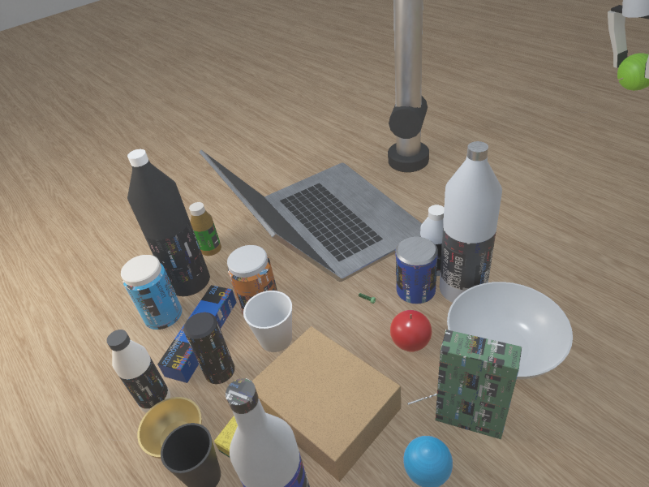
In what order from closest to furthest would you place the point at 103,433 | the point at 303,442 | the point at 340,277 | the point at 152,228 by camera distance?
the point at 303,442 → the point at 103,433 → the point at 152,228 → the point at 340,277

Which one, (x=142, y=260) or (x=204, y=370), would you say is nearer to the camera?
(x=204, y=370)

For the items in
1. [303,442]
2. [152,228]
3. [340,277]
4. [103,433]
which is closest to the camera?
[303,442]

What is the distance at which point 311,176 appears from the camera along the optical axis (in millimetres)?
1281

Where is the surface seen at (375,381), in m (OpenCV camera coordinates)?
(0.076, 0.207, 0.768)

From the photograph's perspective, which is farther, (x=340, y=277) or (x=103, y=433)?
(x=340, y=277)

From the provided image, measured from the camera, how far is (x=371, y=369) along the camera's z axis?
78.4 cm

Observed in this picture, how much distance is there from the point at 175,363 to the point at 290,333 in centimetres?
20.2

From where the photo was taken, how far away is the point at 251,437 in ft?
1.766

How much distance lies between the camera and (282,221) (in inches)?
42.12

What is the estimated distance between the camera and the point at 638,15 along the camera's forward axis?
919mm

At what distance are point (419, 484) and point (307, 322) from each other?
356 mm

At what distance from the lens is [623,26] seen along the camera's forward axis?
3.284 feet

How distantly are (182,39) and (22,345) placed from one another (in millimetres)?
1586

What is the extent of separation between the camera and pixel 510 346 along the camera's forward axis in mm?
653

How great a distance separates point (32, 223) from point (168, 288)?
1.909 ft

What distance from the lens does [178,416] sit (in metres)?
0.824

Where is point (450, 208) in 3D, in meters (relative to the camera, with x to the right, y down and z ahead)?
(0.202, -0.057, 0.817)

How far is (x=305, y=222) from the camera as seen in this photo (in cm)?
114.7

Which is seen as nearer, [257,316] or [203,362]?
[203,362]

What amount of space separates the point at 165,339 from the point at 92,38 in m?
1.896

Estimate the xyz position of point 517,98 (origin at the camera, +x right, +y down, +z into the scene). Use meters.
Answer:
(0.560, -0.421, 1.481)

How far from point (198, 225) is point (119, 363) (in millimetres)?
374
